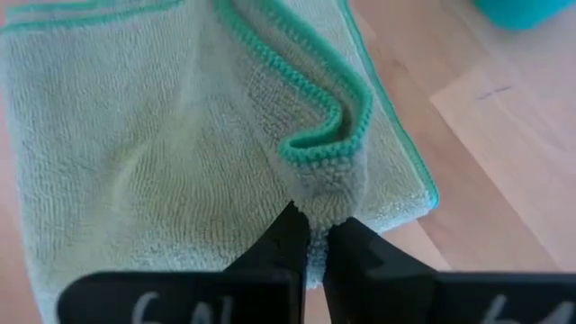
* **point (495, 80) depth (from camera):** 170mm.
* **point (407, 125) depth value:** 167mm.
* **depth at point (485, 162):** 163mm.
